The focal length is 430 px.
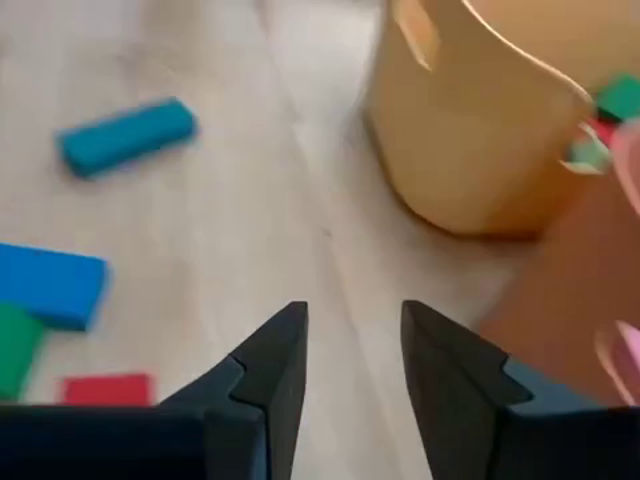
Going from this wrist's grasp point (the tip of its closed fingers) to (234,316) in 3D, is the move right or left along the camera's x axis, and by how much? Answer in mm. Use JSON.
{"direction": "left", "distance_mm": 49}

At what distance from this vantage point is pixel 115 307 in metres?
0.188

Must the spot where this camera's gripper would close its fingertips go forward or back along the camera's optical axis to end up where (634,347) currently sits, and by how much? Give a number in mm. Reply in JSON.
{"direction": "forward", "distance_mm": 21}

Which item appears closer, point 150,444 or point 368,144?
point 150,444

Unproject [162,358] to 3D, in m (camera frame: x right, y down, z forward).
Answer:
(-0.067, 0.050, 0.181)

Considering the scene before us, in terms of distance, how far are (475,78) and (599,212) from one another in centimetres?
7.8

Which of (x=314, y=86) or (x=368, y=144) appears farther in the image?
(x=314, y=86)

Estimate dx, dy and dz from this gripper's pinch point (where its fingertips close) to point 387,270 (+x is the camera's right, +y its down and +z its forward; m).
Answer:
(0.028, -0.002, 0.130)

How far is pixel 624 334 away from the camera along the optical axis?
5.23 inches

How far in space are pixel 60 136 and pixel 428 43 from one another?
0.648ft

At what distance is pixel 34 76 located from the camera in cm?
25.5

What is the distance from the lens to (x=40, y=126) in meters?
0.235

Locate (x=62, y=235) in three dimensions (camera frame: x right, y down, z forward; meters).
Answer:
(-0.122, -0.002, 0.201)

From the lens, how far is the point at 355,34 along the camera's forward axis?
386 mm

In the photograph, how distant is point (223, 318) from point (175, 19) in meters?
0.251

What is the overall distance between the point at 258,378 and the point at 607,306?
124mm

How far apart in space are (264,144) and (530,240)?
181mm

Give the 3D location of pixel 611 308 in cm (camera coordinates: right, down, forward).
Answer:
(9.2, 2.2, 13.7)

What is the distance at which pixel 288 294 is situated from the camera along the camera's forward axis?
0.705 feet

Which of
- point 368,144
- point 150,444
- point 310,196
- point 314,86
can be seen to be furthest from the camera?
point 314,86

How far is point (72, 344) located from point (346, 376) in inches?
4.62

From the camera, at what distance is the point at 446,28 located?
0.639ft

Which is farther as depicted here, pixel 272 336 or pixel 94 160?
pixel 94 160

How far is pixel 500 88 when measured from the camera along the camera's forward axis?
0.588 ft

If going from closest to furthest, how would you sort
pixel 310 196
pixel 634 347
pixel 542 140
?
pixel 634 347 → pixel 542 140 → pixel 310 196

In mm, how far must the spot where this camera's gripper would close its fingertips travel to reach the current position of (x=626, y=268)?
87

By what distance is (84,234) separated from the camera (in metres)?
0.205
